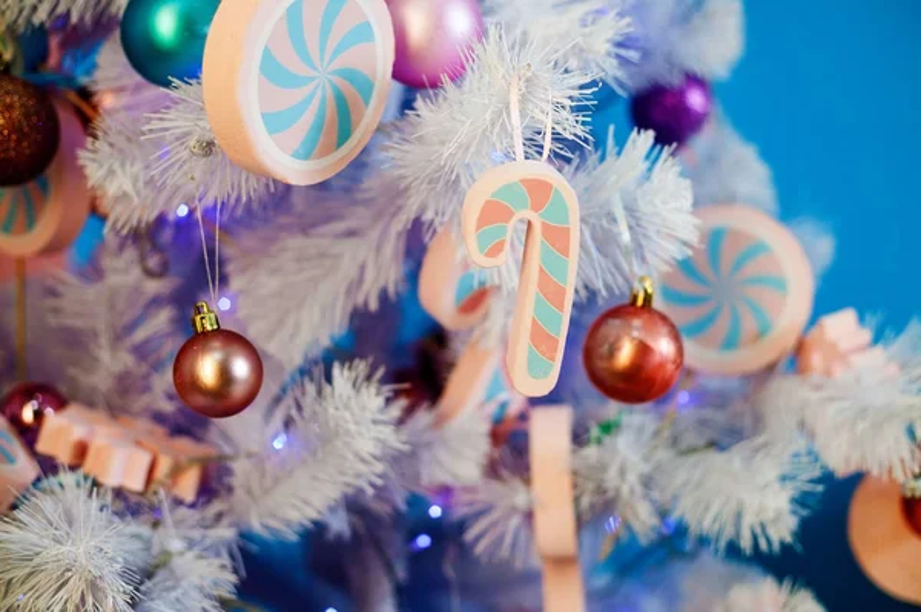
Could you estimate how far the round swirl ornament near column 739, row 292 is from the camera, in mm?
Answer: 930
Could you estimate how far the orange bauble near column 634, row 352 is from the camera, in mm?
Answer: 810
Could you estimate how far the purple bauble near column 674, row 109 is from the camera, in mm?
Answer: 921
